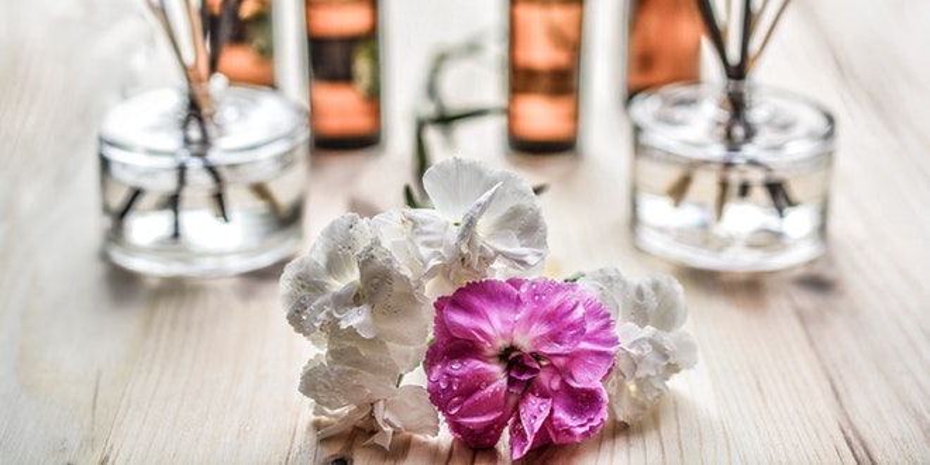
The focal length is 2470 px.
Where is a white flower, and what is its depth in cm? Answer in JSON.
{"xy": [472, 224], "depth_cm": 77.7}
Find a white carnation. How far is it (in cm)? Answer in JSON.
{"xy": [643, 337], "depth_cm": 79.7}
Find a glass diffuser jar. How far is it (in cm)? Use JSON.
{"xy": [203, 183], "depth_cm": 93.7}
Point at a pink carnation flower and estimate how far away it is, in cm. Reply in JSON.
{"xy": [522, 362], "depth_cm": 78.2}
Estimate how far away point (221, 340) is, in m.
0.883
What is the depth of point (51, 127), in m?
1.078
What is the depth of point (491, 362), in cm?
78.2
